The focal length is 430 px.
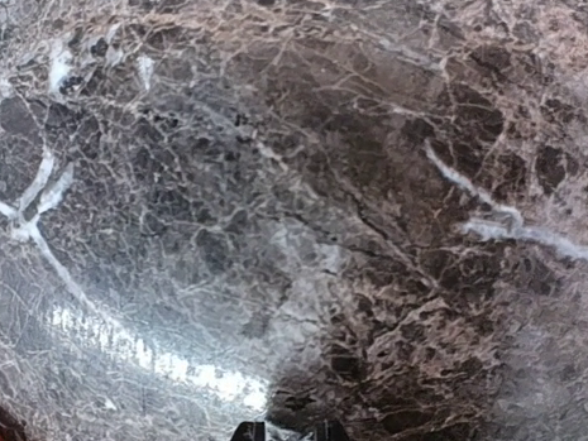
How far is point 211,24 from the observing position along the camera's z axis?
0.094 meters

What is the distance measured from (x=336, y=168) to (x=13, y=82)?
0.102 m

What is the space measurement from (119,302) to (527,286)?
3.98 inches

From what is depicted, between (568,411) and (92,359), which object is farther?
(92,359)

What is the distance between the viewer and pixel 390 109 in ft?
0.287

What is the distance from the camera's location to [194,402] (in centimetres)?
10.7

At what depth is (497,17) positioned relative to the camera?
79 mm

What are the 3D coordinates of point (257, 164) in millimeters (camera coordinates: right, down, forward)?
(-8, -12, 95)

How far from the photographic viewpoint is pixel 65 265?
0.112m

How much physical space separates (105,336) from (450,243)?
94 millimetres

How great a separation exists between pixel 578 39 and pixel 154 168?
103mm

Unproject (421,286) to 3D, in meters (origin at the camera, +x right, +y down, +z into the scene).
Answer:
(0.028, 0.014, 0.090)

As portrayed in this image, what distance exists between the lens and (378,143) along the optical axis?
89 mm

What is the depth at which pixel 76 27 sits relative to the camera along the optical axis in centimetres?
10.2

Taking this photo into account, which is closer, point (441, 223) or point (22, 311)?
point (441, 223)

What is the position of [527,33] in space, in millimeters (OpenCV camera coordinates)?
(51, -40, 78)

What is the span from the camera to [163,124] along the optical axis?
0.326 ft

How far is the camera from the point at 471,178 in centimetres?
8.5

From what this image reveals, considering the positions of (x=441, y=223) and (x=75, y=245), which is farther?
(x=75, y=245)

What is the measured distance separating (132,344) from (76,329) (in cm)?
2.0

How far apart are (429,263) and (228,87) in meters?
0.059
